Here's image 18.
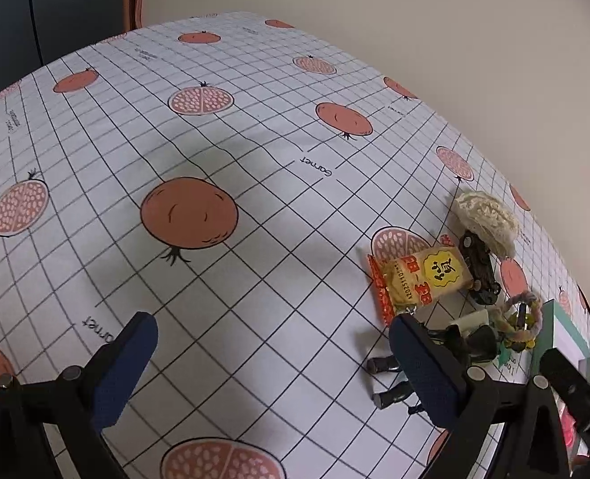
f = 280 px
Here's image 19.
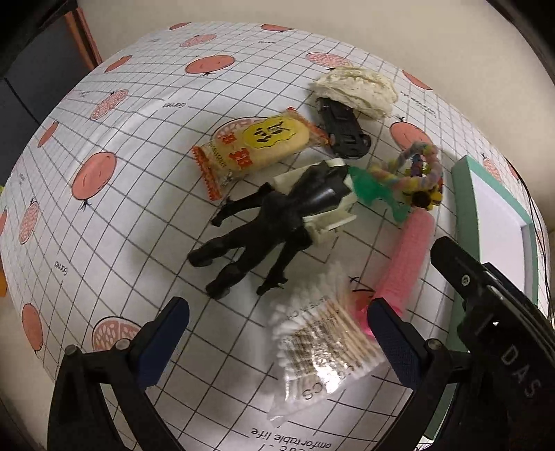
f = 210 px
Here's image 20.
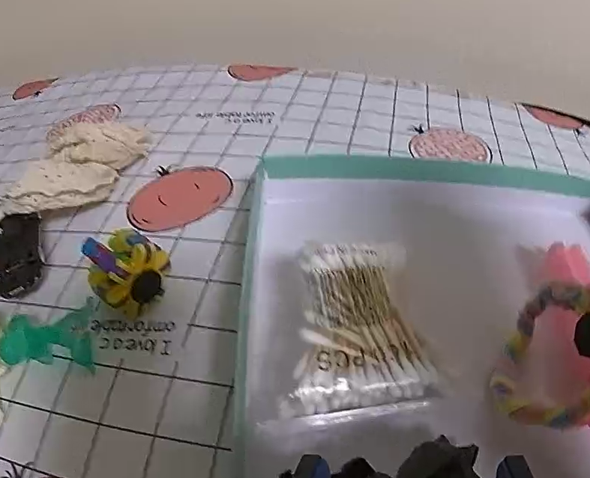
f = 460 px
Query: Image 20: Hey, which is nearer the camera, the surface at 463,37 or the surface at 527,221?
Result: The nearer one is the surface at 527,221.
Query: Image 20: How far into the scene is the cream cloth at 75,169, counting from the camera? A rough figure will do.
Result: Around 26cm.
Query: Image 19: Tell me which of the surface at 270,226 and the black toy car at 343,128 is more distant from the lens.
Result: My answer is the black toy car at 343,128.
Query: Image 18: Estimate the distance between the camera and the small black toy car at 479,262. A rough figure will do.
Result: About 21cm.
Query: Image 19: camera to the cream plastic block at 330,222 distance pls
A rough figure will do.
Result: About 12cm.
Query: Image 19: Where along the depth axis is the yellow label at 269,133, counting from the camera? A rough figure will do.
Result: 14cm.
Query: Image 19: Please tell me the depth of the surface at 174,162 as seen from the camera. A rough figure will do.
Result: Its depth is about 16cm.
